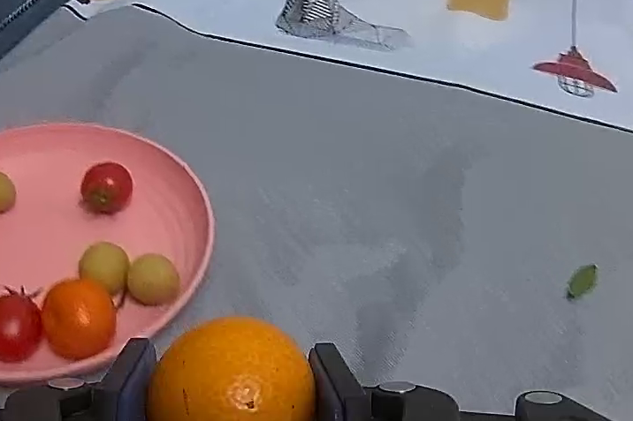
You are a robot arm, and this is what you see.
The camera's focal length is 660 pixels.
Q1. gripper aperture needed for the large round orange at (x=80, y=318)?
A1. 3.5 cm

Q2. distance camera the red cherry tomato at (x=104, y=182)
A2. 37.4 cm

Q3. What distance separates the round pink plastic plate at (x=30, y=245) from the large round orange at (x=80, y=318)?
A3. 8.7 cm

